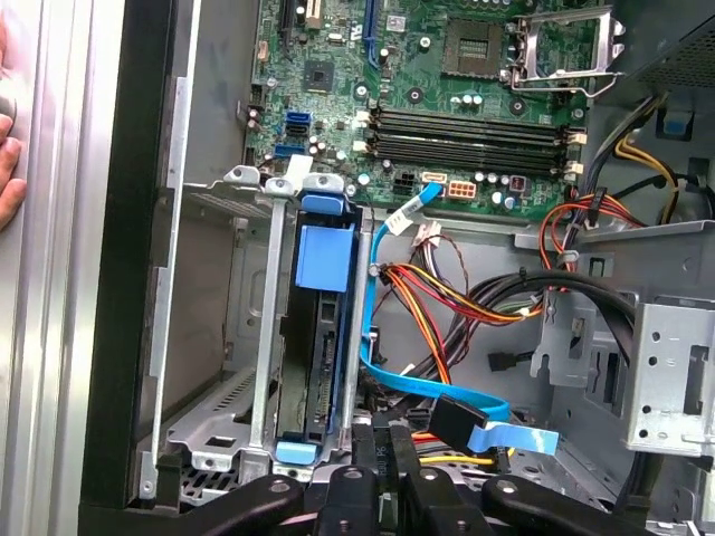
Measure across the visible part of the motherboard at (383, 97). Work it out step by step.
Actual span ≈ 24.5 cm
Edges: (251, 89), (587, 111)
Apparent span = √((587 - 251)² + (111 - 89)²) = 337 px
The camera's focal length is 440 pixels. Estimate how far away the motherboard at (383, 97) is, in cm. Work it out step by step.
Distance = focal length · actual span / apparent span = 440 · 24.5 / 337 = 32.0 cm
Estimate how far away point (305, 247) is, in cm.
18.6
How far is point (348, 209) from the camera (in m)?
0.19
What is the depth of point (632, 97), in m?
0.32
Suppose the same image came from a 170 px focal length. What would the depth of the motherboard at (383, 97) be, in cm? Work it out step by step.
Distance = focal length · actual span / apparent span = 170 · 24.5 / 337 = 12.4 cm
